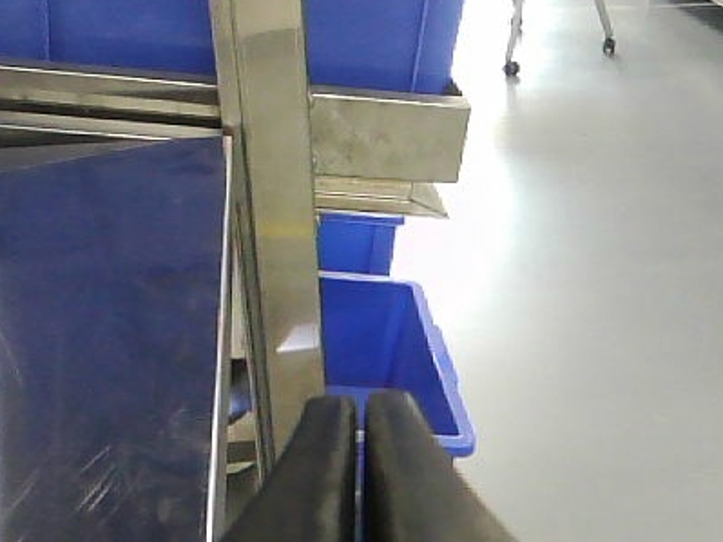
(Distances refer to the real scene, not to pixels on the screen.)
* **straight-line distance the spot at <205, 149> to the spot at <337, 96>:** 0.13 m
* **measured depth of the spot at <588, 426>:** 1.53 m
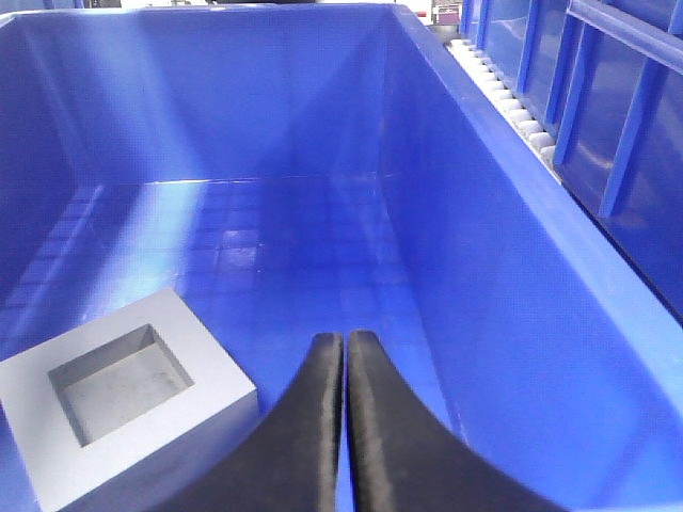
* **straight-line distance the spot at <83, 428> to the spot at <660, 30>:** 0.44 m
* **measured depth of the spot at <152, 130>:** 0.52 m
